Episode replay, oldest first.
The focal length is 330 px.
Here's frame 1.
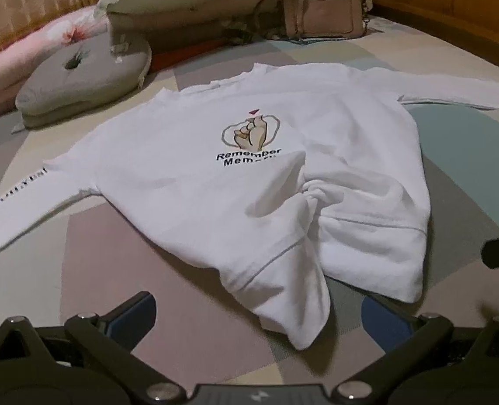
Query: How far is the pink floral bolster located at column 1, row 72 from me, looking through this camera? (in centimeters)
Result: approximately 67.1 cm
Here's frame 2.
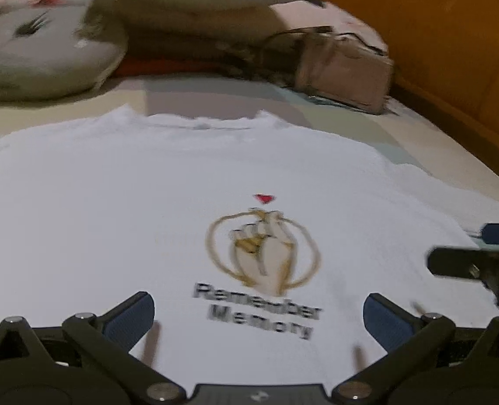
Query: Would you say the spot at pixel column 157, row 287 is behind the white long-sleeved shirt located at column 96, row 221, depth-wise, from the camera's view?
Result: nope
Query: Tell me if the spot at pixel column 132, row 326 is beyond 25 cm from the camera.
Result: nope
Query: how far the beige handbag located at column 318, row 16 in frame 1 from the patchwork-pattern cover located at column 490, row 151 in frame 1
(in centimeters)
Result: approximately 57.4 cm
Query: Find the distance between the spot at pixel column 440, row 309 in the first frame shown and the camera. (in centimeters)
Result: approximately 20.0 cm
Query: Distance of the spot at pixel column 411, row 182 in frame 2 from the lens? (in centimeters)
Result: approximately 37.8 cm
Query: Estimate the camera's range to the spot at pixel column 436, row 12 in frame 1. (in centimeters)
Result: approximately 71.3 cm
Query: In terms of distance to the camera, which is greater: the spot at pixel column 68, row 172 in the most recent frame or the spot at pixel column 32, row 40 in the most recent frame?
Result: the spot at pixel column 32, row 40 in the most recent frame
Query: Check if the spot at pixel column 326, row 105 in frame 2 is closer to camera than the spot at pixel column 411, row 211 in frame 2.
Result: nope
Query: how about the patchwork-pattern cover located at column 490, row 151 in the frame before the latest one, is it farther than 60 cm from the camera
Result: nope
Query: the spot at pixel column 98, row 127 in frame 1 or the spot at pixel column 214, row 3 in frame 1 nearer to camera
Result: the spot at pixel column 98, row 127 in frame 1
